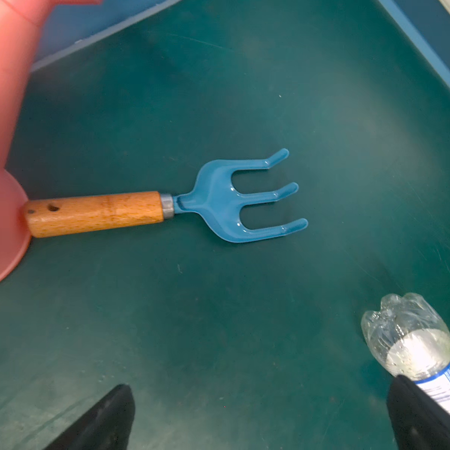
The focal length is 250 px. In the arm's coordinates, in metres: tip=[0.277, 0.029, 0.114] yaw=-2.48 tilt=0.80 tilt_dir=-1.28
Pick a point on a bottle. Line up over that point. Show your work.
Bottle: pixel (408, 336)
Spot straight below the gripper: (205, 354)
Error right in the picture ≈ 0.145 m
Error up in the picture ≈ 0.010 m
Picture right, in the arm's axes = (cos(yaw), sin(yaw)) = (cos(-2.48), sin(-2.48)) = (-0.789, -0.614)
Picture up, in the arm's axes = (-sin(yaw), cos(yaw)) = (0.614, -0.789)
Move = error right × picture right + error up × picture up = 0.145 × (-0.789, -0.614) + 0.010 × (0.614, -0.789) = (-0.108, -0.097) m
Goal = tip + move = (0.277, 0.029) + (-0.108, -0.097) = (0.169, -0.068) m
Length of the move = √((-0.108)² + (-0.097)²) = 0.145 m
Lined up to begin with (within 0.02 m)? 0.145 ≥ 0.02, so no
